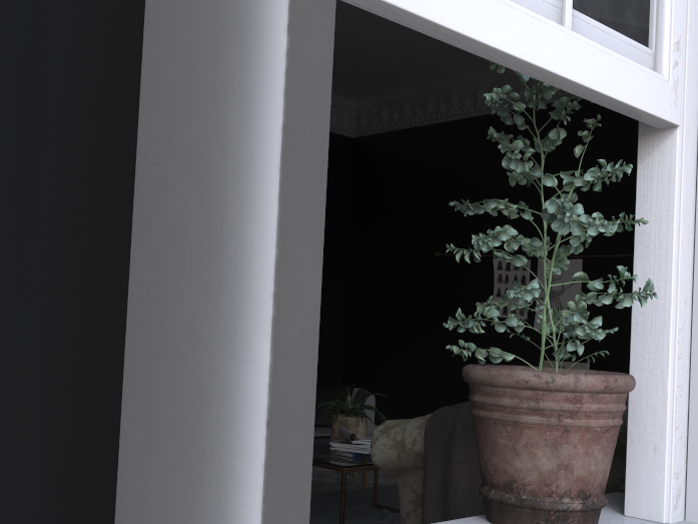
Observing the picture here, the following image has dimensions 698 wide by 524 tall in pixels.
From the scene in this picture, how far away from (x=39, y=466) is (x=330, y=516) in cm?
547

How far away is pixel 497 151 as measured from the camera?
8.76 m

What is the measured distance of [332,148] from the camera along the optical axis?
9958 millimetres

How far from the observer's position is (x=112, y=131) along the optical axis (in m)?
1.06

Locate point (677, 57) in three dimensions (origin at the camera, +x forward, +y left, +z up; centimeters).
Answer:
(212, -76, 47)

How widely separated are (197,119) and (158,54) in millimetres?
126

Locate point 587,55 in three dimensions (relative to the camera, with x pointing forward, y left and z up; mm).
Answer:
(1837, -480, 416)

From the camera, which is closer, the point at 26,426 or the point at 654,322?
the point at 26,426

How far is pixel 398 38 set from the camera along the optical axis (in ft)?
25.9

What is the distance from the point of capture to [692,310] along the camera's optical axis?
2.16 m

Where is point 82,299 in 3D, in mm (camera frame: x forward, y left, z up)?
(1022, 311, -43)

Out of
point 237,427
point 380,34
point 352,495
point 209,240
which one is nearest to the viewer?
point 237,427

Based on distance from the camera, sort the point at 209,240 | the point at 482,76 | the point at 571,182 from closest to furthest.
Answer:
the point at 209,240 < the point at 571,182 < the point at 482,76

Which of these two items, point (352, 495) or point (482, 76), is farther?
point (482, 76)

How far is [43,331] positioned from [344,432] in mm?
4607

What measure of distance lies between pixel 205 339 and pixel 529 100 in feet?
26.1

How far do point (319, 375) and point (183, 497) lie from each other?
29.0ft

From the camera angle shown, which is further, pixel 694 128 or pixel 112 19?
pixel 694 128

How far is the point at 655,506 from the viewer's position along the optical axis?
2079 millimetres

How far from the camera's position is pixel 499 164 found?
872cm

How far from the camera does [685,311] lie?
7.01 ft

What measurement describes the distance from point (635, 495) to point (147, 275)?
4.96ft

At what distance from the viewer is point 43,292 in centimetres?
99
